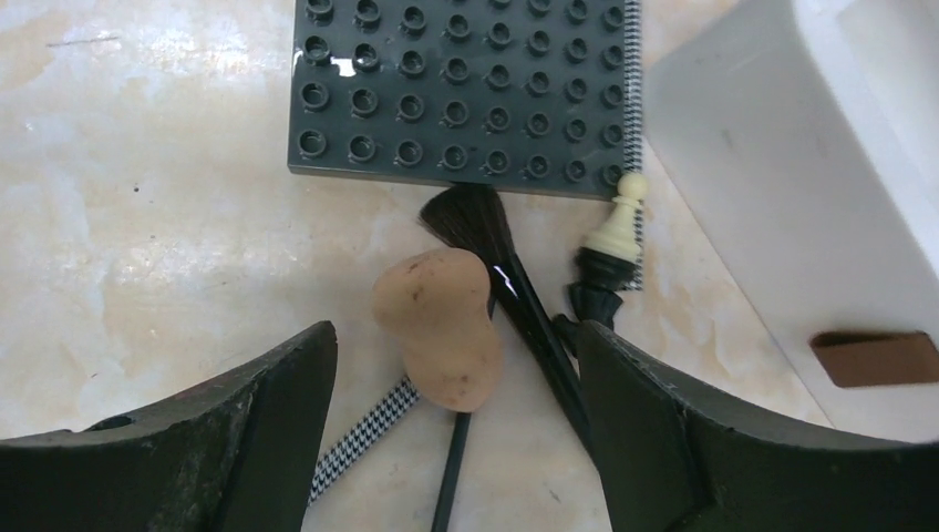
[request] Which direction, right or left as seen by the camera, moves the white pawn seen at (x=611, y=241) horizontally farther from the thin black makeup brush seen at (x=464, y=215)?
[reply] right
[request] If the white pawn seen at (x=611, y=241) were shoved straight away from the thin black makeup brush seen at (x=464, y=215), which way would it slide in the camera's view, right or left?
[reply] right
